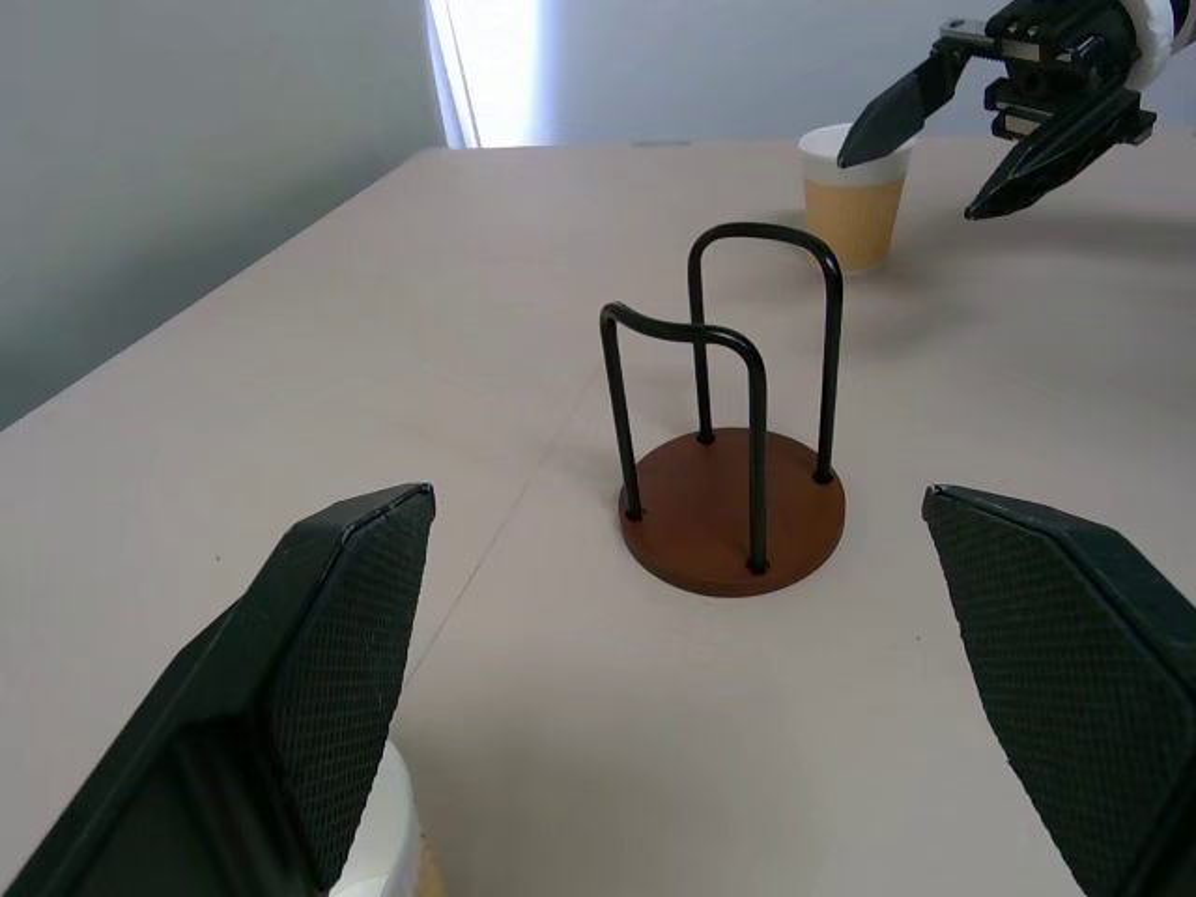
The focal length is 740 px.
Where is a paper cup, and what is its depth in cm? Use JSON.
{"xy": [853, 204], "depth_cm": 45.7}
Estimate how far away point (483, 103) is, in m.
1.002
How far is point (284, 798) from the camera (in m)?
0.062
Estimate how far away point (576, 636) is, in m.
0.302
